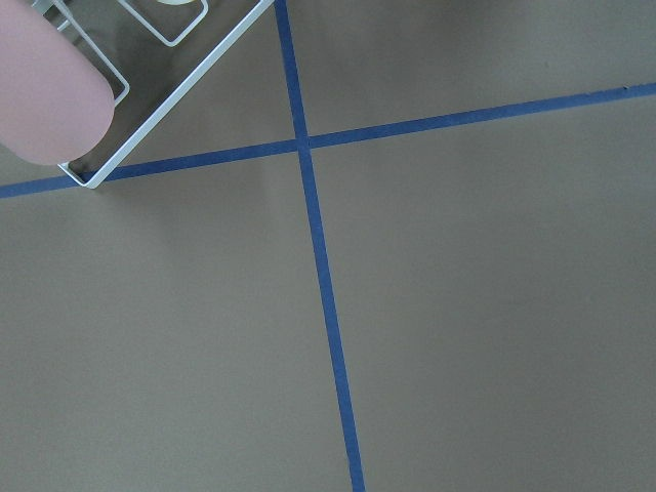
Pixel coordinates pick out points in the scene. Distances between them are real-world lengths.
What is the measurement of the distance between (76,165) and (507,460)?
16.57 inches

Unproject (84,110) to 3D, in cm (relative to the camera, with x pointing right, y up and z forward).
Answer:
(-15.5, 8.8, 30.3)

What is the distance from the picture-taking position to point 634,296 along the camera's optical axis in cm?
38.4

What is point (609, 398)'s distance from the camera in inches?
15.05

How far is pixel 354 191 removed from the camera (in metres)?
0.387

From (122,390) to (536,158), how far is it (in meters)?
0.383

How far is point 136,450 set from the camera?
0.381 meters

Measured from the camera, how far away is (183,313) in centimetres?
38.4

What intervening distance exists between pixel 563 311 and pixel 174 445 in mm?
330

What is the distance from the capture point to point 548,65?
38.9 cm

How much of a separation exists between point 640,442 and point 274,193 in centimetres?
35.7

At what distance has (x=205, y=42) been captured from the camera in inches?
15.29

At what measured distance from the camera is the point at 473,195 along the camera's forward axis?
15.22 inches

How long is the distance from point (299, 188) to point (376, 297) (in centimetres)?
10.8

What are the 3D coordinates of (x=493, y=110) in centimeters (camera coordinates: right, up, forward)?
(13.4, 11.3, 38.8)

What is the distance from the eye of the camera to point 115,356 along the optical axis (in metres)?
0.383

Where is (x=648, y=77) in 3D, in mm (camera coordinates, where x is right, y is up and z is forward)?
(262, 141, 388)

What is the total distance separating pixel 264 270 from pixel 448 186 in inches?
6.44
